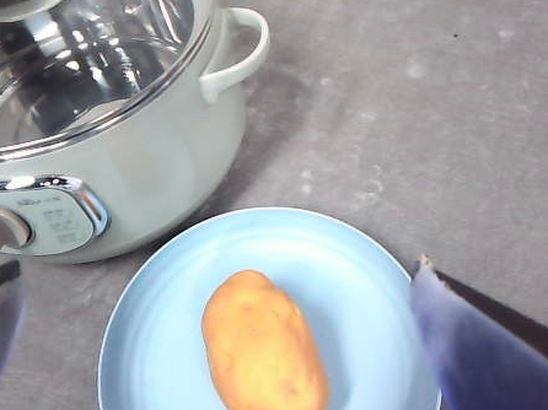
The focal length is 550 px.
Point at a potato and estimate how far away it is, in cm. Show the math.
Position in the image: (268, 376)
Opposite edges: (210, 374), (312, 340)
Size in the image = sqrt((312 - 210)^2 + (374 - 340)^2) = 108 px
Physical size: about 5.9 cm
Distance from the camera = focal length * physical size / size in the image = 550 * 5.9 / 108 = 30.0 cm
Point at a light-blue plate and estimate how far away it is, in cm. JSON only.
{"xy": [348, 286], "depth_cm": 36.3}
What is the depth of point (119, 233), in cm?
36.8
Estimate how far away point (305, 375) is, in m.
0.290
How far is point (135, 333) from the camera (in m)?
0.364
